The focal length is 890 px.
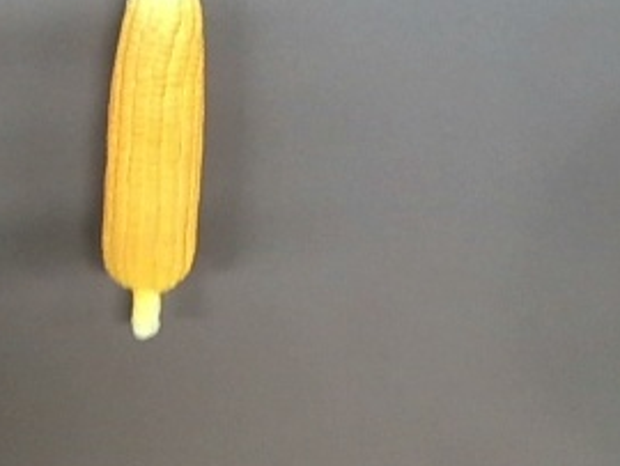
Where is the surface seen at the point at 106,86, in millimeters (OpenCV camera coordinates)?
(-107, -77, 456)

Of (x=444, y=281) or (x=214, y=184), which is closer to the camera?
(x=214, y=184)

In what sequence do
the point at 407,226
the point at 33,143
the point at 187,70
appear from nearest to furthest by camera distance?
1. the point at 187,70
2. the point at 33,143
3. the point at 407,226

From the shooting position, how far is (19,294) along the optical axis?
487mm

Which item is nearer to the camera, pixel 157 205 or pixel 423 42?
pixel 157 205

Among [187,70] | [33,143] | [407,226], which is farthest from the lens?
[407,226]

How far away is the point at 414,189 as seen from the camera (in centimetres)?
49.2

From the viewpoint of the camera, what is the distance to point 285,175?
18.99 inches

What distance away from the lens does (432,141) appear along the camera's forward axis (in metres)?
0.48

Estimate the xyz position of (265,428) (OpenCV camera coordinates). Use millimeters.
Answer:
(-27, 116, 529)

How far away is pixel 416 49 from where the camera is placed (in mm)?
468

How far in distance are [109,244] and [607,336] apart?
11.42 inches

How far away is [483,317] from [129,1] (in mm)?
264

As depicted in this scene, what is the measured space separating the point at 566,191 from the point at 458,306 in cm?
8.6

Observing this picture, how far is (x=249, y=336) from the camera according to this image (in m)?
0.51

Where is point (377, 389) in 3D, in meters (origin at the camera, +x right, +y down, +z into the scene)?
(0.038, 0.091, 0.529)

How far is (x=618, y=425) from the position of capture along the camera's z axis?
0.55 m

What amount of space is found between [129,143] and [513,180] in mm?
209

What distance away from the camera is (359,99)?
47.4cm

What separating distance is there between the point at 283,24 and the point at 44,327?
8.47 inches

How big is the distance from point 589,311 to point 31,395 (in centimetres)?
32.5

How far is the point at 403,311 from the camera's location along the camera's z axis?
0.52m

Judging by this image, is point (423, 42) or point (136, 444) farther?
point (136, 444)
